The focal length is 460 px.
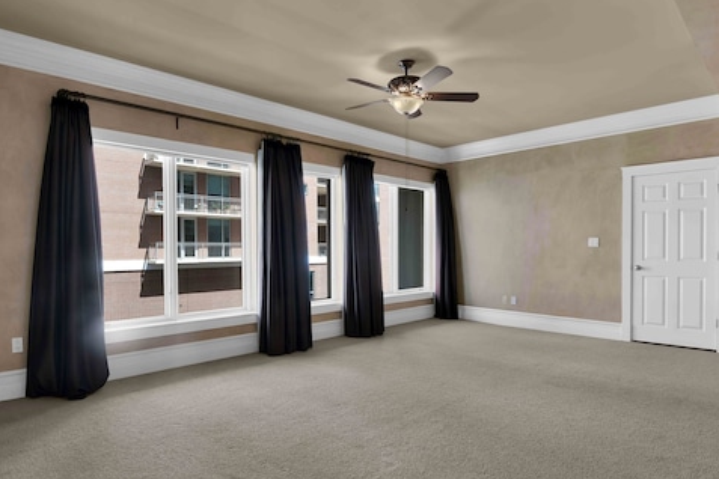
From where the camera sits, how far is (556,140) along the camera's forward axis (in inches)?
268

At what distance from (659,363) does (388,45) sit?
13.9 feet

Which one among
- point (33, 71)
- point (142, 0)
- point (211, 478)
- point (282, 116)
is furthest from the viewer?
point (282, 116)

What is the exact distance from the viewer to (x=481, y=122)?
21.1 ft

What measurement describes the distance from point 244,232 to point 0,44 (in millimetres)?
2728

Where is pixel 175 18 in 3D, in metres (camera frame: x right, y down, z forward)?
(-1.36, -1.62, 3.42)

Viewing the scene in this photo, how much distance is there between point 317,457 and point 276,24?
121 inches

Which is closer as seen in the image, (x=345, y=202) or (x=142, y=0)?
(x=142, y=0)

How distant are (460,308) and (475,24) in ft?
17.0

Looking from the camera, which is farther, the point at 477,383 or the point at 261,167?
the point at 261,167

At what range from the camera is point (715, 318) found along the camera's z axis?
5.52m

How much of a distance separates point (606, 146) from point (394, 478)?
5.61 metres

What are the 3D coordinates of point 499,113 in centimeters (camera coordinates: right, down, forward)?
(174, -156, 601)

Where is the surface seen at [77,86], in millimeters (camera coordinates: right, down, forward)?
(-2490, -1343, 4011)

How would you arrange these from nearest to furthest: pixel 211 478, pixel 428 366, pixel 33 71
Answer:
1. pixel 211 478
2. pixel 33 71
3. pixel 428 366

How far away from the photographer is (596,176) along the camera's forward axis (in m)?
6.49

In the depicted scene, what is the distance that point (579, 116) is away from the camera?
626 centimetres

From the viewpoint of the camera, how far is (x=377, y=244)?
6586 mm

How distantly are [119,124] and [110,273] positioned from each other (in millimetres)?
1516

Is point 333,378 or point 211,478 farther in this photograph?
point 333,378

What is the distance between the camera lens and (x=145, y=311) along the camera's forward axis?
4756 millimetres

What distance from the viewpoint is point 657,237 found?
5948mm

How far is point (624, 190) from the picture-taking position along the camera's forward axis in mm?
6204
